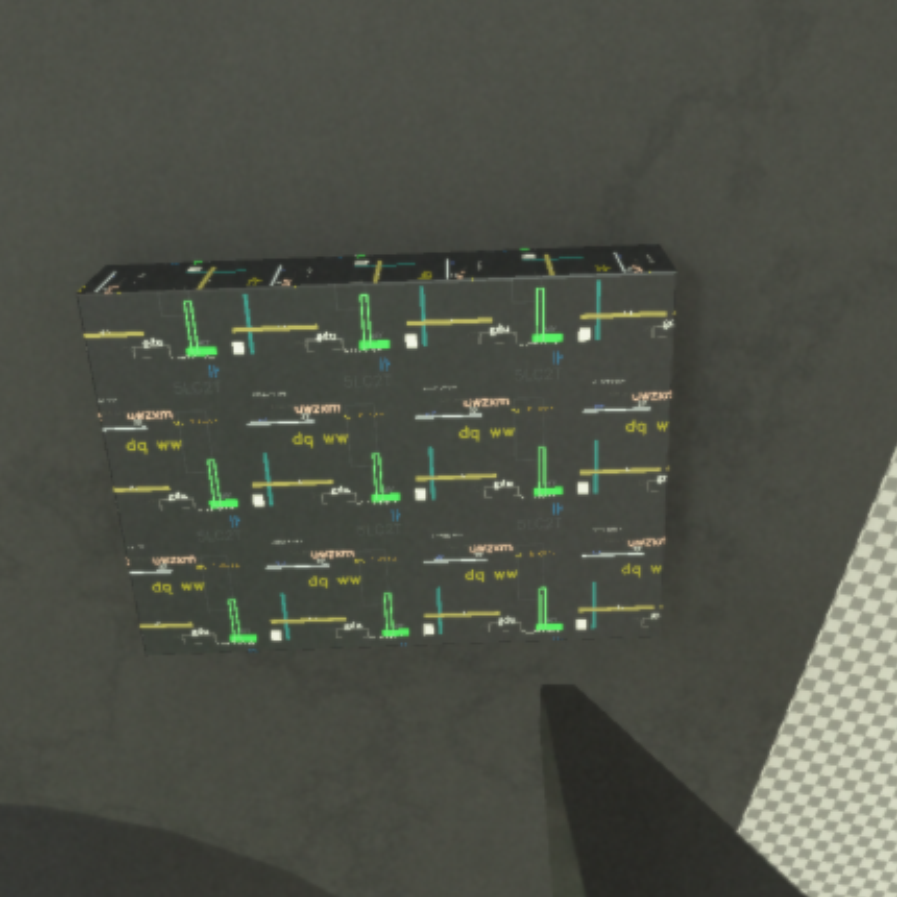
Input: what's the forward distance to the box near [389, 445] from the fingertips along the gripper's pointing direction
Output: ~26.9 cm.
Input: Which one is less far from the gripper tips: the spot at [288, 704] or the spot at [614, 578]?
Output: The spot at [614, 578].
Input: Within 4 cm, is the end effector aimed at the box near [389, 445]? Reply YES or NO.
Output: NO.
